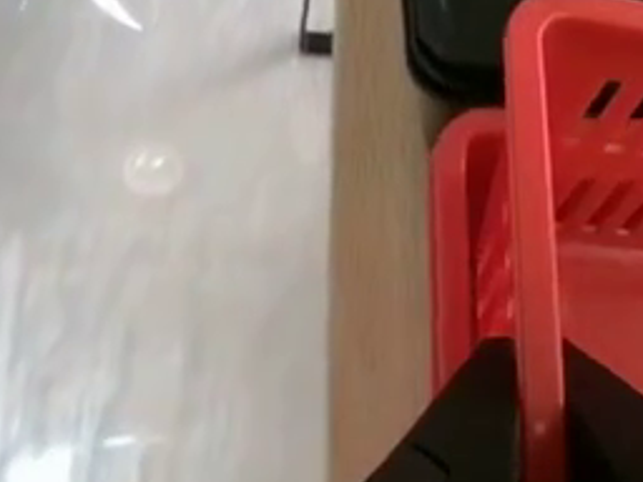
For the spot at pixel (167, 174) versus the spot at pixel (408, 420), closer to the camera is the spot at pixel (408, 420).
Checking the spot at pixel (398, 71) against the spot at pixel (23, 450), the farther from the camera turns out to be the spot at pixel (23, 450).
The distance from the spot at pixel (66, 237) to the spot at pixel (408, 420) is 0.20 m.
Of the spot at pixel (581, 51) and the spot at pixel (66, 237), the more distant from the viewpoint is the spot at pixel (66, 237).
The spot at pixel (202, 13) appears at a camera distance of 0.38 m.
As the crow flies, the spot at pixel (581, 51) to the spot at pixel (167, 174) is 0.26 m.
